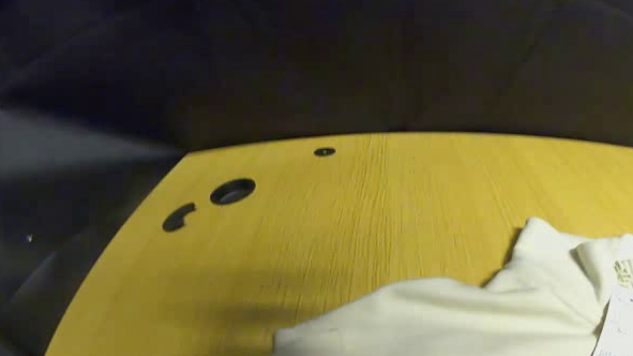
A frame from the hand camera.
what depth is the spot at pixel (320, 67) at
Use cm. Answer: Roughly 37 centimeters from the viewpoint.
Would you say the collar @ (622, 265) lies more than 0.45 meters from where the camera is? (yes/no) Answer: no
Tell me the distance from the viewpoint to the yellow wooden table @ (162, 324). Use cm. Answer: Roughly 25 centimeters from the viewpoint.
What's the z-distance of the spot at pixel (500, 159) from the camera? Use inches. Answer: 14 inches or so.
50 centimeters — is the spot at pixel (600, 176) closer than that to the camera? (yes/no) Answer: yes
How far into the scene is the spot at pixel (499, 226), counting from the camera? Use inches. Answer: Its depth is about 11 inches.
